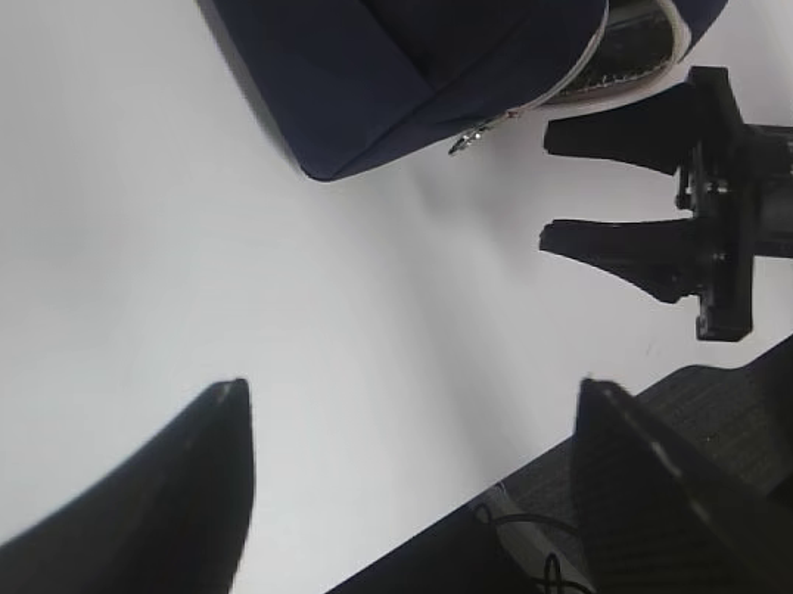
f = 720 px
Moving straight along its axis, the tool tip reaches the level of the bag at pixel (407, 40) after 20.7cm.
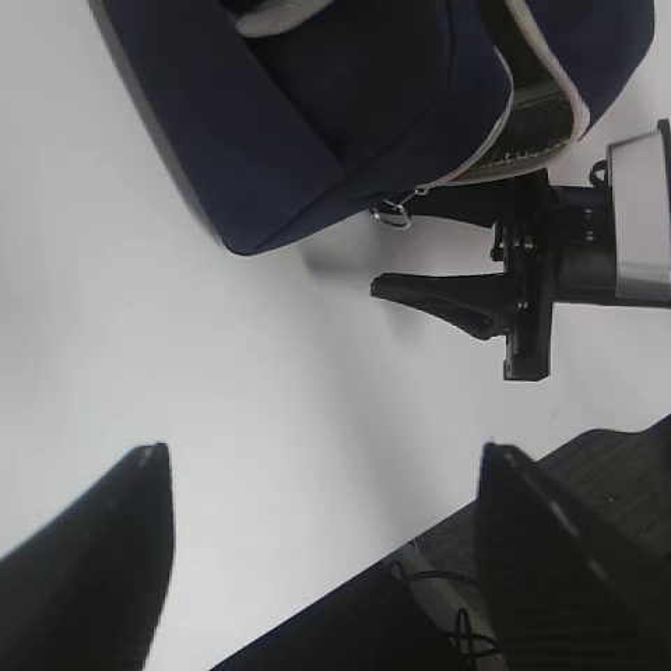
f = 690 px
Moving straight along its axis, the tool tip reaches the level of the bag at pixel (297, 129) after 21.1cm.
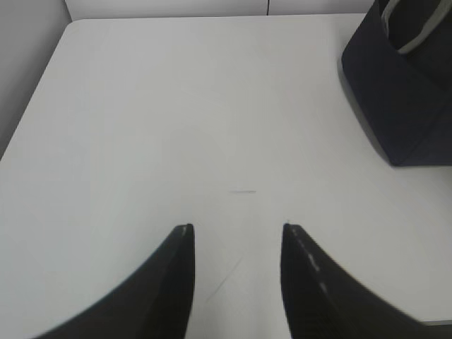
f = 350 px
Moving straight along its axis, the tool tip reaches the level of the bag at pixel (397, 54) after 33.1cm.
